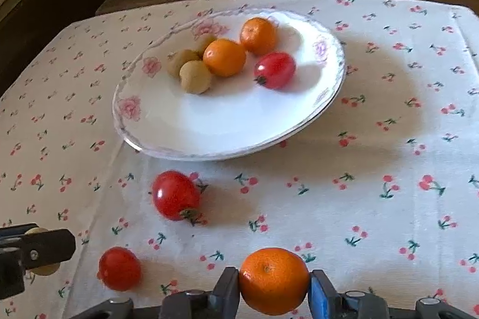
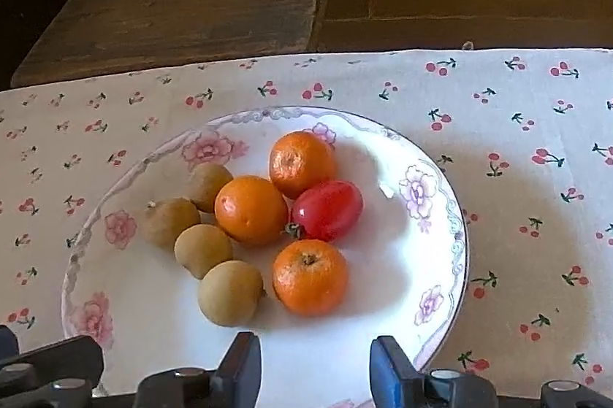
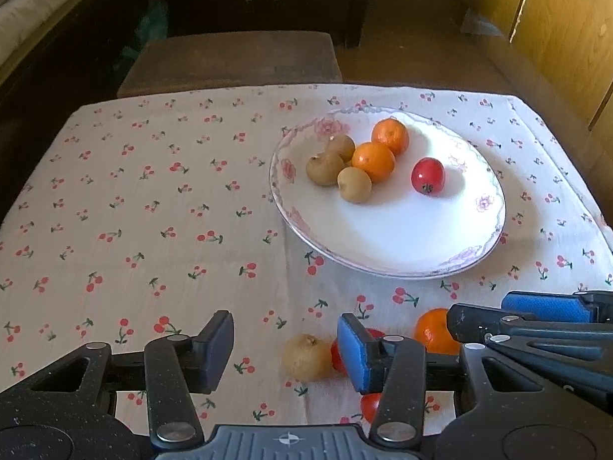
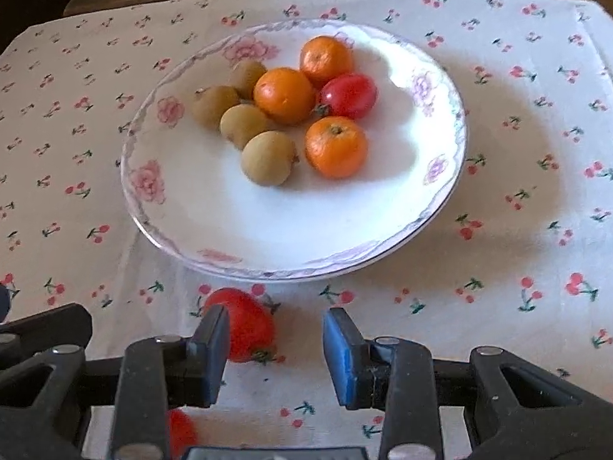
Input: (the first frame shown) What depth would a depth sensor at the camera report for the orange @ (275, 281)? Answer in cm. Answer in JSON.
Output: {"answer_cm": 13.5}
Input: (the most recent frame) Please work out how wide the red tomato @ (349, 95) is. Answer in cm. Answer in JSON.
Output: {"answer_cm": 3.2}
